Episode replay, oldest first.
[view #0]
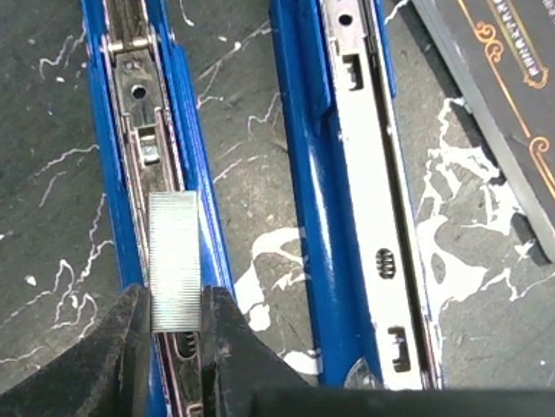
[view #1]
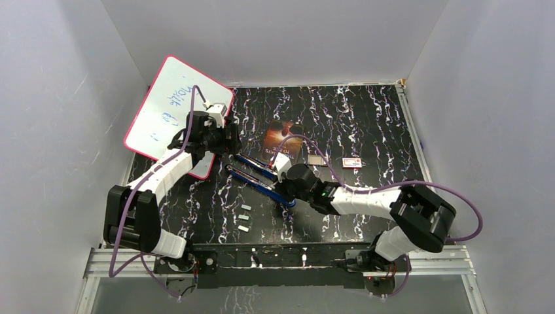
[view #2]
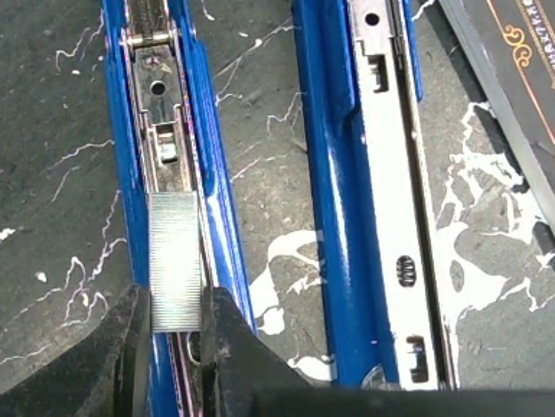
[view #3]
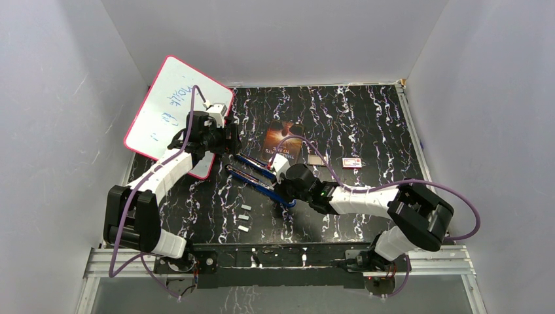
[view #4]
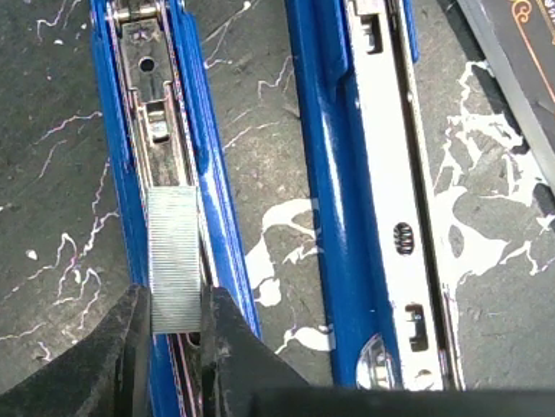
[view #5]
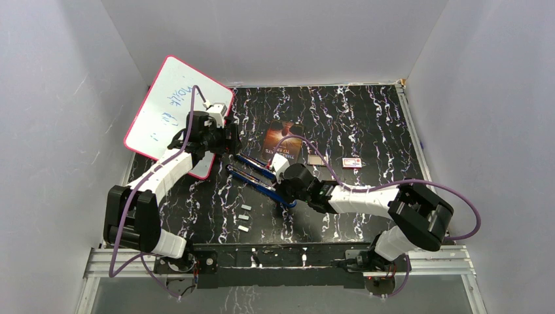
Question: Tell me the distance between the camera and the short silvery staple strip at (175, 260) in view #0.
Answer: Roughly 150 mm.

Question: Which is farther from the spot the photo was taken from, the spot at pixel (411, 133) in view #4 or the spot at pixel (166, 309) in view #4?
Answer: The spot at pixel (411, 133) in view #4.

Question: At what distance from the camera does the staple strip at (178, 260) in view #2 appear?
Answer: Roughly 151 mm.

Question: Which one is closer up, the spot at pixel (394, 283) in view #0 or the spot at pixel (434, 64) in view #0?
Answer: The spot at pixel (394, 283) in view #0.

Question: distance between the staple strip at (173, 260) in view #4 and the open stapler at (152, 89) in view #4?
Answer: Roughly 47 mm.

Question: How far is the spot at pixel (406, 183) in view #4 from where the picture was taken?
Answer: Roughly 170 mm.

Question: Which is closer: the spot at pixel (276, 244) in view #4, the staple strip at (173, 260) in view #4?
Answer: The staple strip at (173, 260) in view #4.

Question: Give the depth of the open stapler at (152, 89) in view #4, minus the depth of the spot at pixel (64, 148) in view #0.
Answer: -32 mm.

